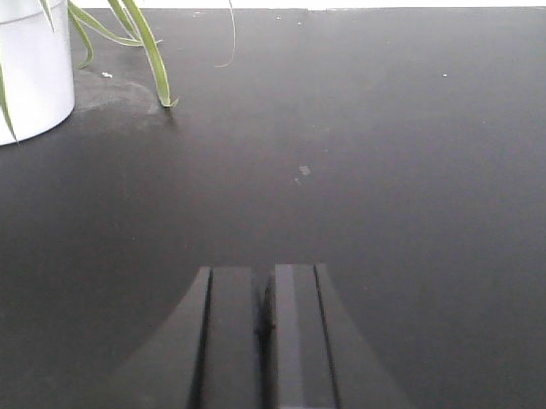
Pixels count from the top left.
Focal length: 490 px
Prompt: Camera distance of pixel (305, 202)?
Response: The depth is 37.7 cm.

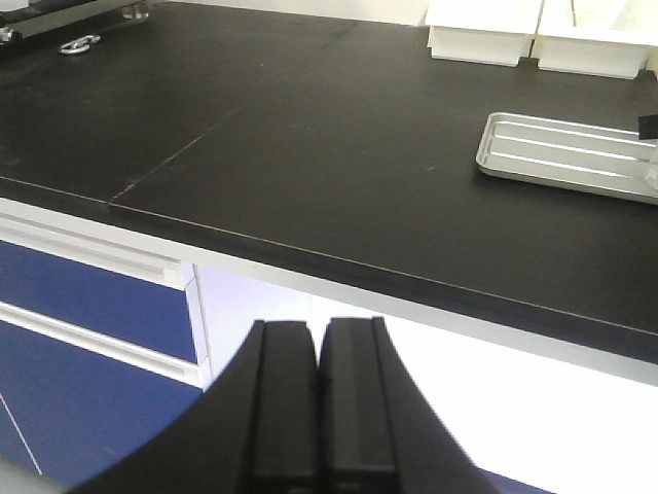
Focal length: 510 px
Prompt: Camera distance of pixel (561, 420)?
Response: The depth is 87.7 cm.

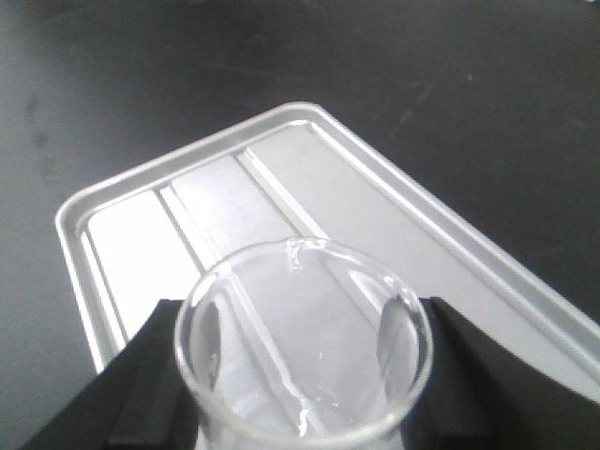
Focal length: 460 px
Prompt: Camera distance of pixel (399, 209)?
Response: The depth is 20.7 cm.

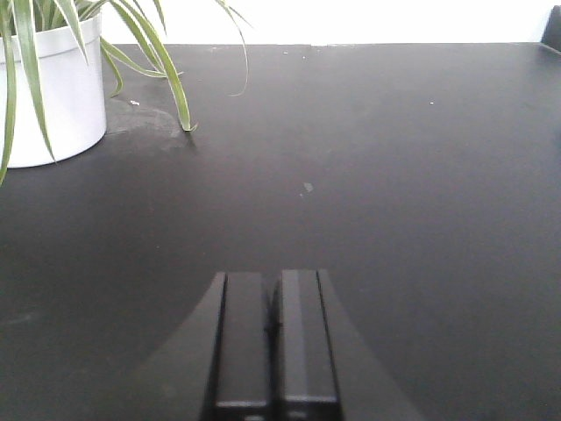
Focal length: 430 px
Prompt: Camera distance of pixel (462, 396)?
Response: The depth is 24.2 cm.

